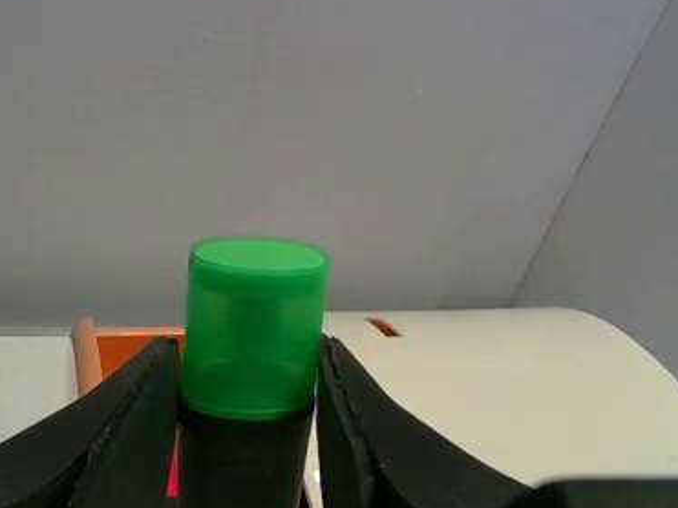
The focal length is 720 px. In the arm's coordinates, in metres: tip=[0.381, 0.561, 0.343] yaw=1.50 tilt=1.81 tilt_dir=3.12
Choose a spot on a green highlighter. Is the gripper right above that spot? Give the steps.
Green highlighter: pixel (249, 357)
Going straight down, the gripper lands at: (246, 355)
Error right in the picture: about -0.001 m
Error up in the picture: about -0.015 m
Picture right, in the arm's axes = (cos(yaw), sin(yaw)) = (cos(1.50), sin(1.50)) = (0.071, 0.997)
Picture up, in the arm's axes = (-sin(yaw), cos(yaw)) = (-0.997, 0.071)
Move = error right * picture right + error up * picture up = -0.001 * (0.071, 0.997) + (-0.015) * (-0.997, 0.071) = (0.015, -0.002) m
Goal = tip + move = (0.381, 0.561) + (0.015, -0.002) = (0.396, 0.559) m
Length of the move = sqrt(0.015^2 + (-0.002)^2) = 0.015 m
Lined up (within 0.02 m)? 0.015 < 0.02, so yes
